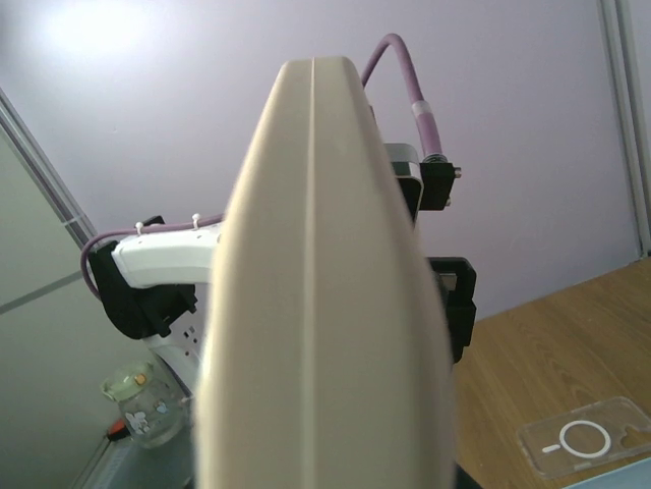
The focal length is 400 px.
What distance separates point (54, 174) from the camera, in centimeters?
73.2
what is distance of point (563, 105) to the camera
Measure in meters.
0.706
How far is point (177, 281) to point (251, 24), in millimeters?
470
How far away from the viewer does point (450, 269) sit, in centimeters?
21.6
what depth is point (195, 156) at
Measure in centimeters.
72.8
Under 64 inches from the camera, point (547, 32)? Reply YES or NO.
YES
